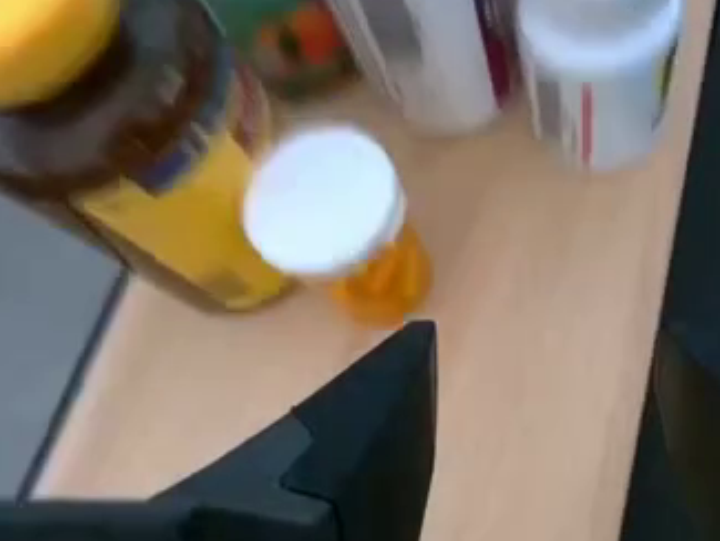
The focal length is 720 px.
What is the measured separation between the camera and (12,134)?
186mm

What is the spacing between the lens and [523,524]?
21.8 cm

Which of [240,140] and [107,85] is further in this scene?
[240,140]

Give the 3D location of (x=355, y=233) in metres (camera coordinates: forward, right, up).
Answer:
(0.199, 0.000, 0.010)

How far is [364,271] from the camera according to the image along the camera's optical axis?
0.214 m

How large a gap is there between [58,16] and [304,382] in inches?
5.43

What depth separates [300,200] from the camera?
20.7 centimetres

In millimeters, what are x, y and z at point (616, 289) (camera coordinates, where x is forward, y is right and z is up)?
(235, 88, -7)

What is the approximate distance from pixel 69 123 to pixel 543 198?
0.153 meters

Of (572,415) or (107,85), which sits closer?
(107,85)

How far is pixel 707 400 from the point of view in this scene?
0.265 ft

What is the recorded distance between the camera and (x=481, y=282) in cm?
25.0

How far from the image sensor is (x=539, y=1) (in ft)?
0.612

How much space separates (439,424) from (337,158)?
0.306ft

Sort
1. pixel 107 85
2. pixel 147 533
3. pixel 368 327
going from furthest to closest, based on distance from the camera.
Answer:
pixel 368 327 > pixel 107 85 > pixel 147 533

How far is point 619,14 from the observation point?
0.181m

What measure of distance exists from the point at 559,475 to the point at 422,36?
5.60 inches

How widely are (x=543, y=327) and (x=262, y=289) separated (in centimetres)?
9.7

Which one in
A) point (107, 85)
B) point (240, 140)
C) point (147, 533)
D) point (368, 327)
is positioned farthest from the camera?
point (368, 327)

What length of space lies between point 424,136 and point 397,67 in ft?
0.154

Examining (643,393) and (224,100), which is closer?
(224,100)

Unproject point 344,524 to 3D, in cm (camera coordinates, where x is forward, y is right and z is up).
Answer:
(6.3, -0.1, -2.2)

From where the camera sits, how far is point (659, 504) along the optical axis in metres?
0.247
